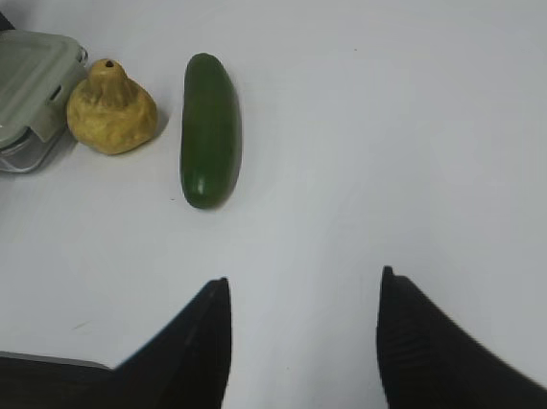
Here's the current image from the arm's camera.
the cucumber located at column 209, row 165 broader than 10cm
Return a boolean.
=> False
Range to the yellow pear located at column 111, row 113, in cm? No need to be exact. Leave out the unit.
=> 40
